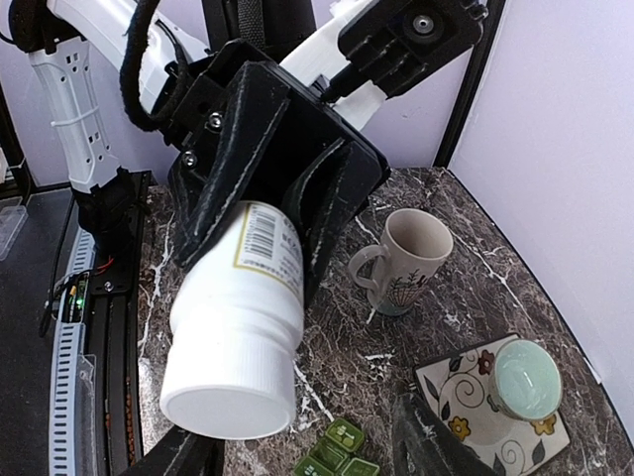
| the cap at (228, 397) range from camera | 57 mm |
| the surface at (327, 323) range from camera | 464 mm |
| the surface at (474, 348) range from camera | 434 mm |
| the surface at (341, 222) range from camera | 115 mm |
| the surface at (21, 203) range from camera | 541 mm |
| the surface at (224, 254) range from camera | 78 mm |
